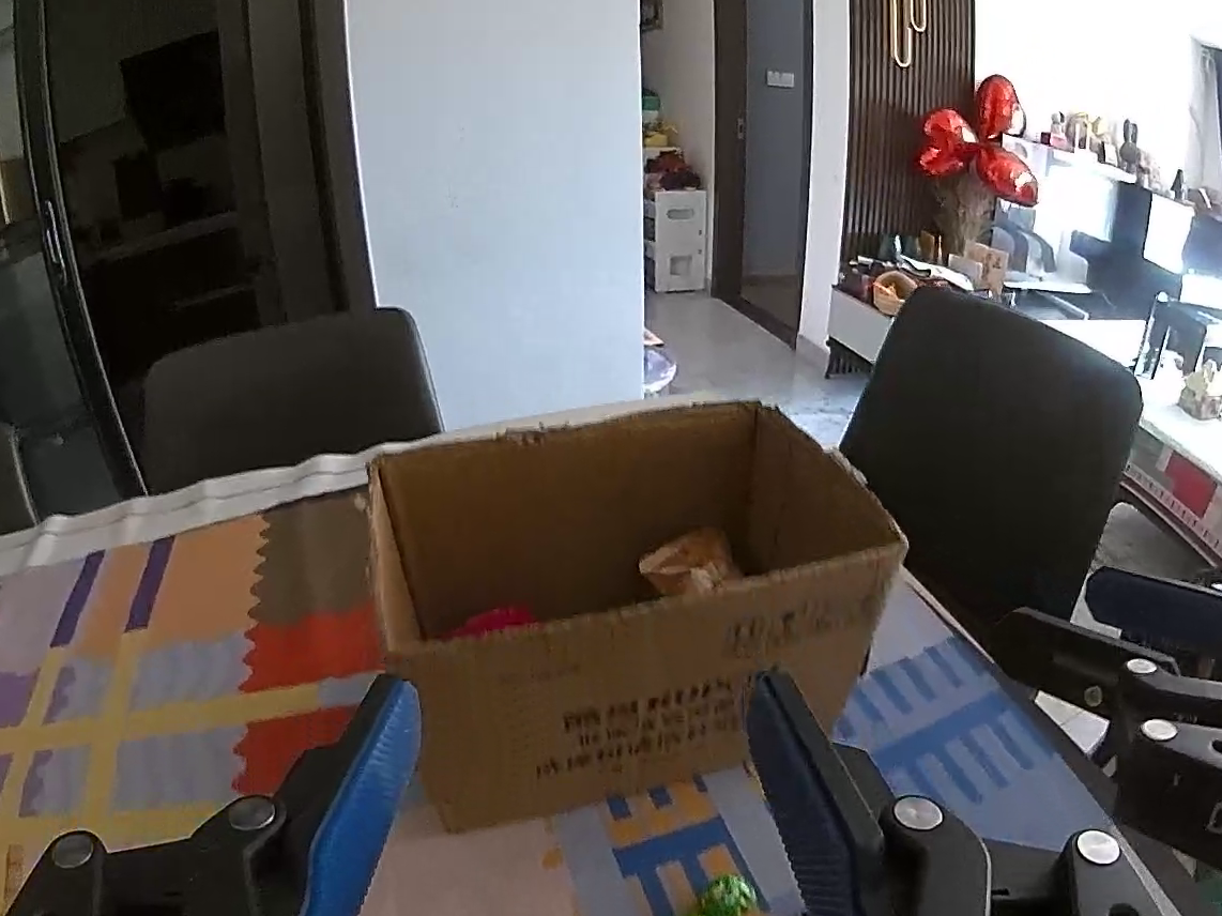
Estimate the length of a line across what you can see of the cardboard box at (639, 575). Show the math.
True size ≈ 20.0 cm
Edges: (612, 419), (676, 779)
Size in pixels = √((676 − 612)² + (779 − 419)²) = 366 px
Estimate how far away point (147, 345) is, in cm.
279.1
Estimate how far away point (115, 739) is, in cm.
35.4
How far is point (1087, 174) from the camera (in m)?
2.266
